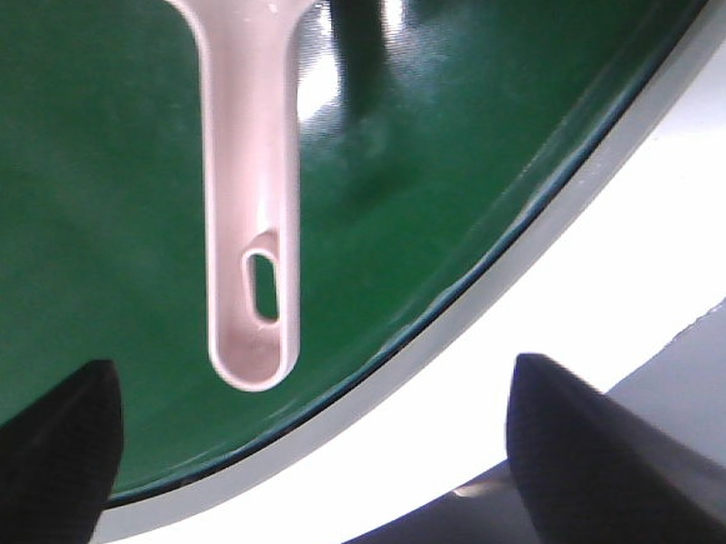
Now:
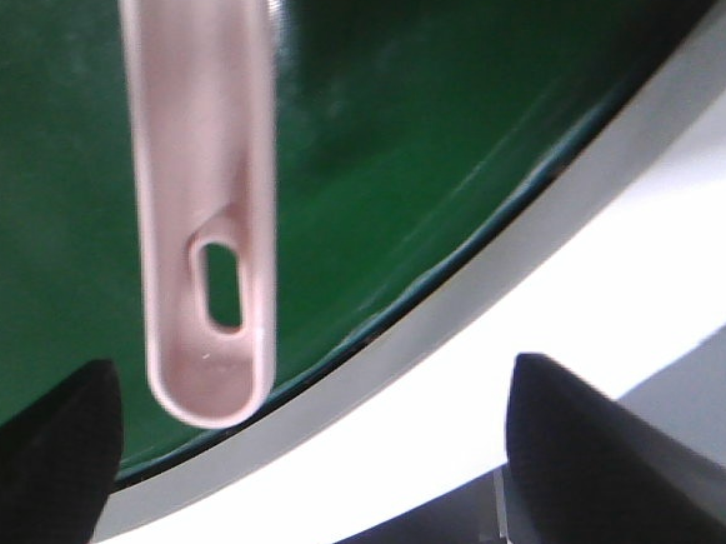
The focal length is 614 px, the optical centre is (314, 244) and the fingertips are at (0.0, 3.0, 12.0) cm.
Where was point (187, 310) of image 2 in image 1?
[239, 303]
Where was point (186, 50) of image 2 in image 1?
[246, 119]
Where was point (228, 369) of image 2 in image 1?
[266, 349]
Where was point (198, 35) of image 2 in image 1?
[254, 108]
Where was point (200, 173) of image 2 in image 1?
[251, 202]
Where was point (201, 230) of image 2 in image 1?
[250, 244]
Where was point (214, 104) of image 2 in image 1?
[262, 155]
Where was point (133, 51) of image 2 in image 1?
[208, 119]
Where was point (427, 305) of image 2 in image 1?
[446, 314]
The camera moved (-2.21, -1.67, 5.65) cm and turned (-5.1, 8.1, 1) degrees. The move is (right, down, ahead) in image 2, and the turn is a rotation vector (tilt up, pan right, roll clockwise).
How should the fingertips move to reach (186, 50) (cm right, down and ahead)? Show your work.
Same point in image 1: (246, 119)
Lens distortion: small
With the camera's turn undone = (246, 119) rotated by (5.1, -8.1, -1) degrees = (151, 59)
Disparity in x = 151 - 186 = -35 px
Pixels from centre = 151 - 314 = -163 px
Depth = (focal length × move right - pixels from centre × move ahead) / disparity = (614 × (-2.21) - (-163) × 5.65) / (-35) = (-1356.94 - (-920.95)) / (-35) = -435.99 / (-35) = 12.5 cm
Right of the camera = (x - centre x) × depth / focal length = (186 - 314) × 12.5 / 614 = -2.6 cm
Down from the camera = (y - centre y) × depth / focal length = (50 - 244) × 12.5 / 614 = -3.9 cm
Offset = (right, down, depth) - fingertips = (-2.6, -3.9, 12.5) - (0.0, 3.0, 12.0) = (-2.6, -6.9, 0.5) cm
Between the fingers? no
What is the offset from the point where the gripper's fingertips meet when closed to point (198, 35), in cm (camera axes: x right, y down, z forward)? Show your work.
Same point in image 1: (254, 108)
Lens distortion: small
With the camera's turn undone = (254, 108) rotated by (5.1, -8.1, -1) degrees = (159, 47)
Disparity in x = 159 - 198 = -39 px
Pixels from centre = 159 - 314 = -155 px
Depth = (focal length × move right - pixels from centre × move ahead) / disparity = (614 × (-2.21) - (-155) × 5.65) / (-39) = (-1356.94 - (-875.75)) / (-39) = -481.19 / (-39) = 12.3 cm
Right of the camera = (x - centre x) × depth / focal length = (198 - 314) × 12.3 / 614 = -2.3 cm
Down from the camera = (y - centre y) × depth / focal length = (35 - 244) × 12.3 / 614 = -4.2 cm
Offset = (right, down, depth) - fingertips = (-2.3, -4.2, 12.3) - (0.0, 3.0, 12.0) = (-2.3, -7.2, 0.3) cm
Between the fingers? no
